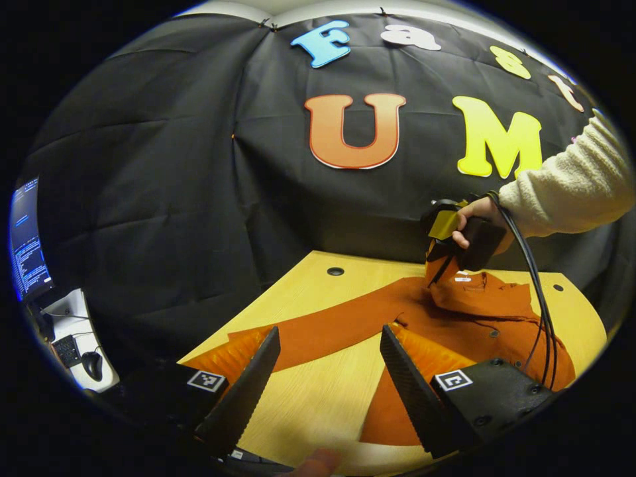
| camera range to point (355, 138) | 22.3 in |
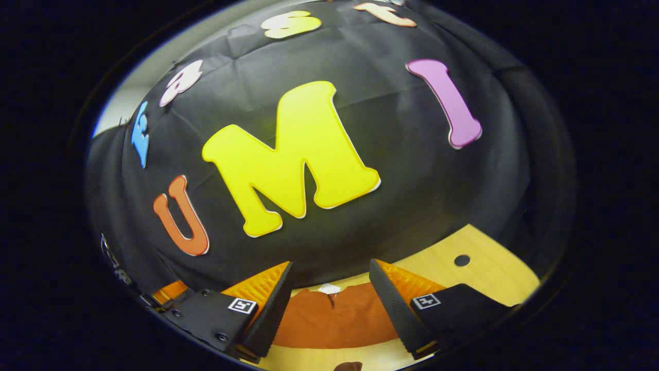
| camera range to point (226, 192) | 14.3 in |
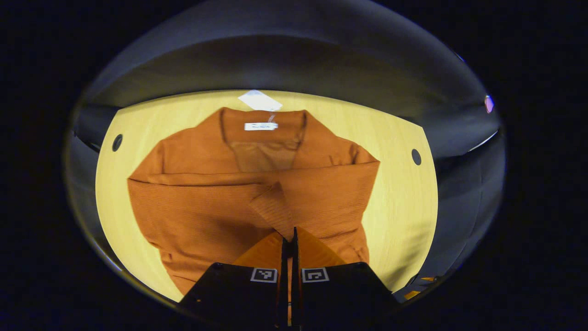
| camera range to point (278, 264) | 3.0 in |
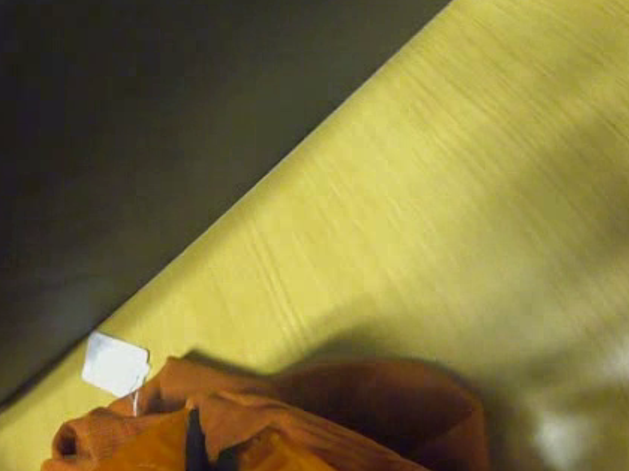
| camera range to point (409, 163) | 9.5 in |
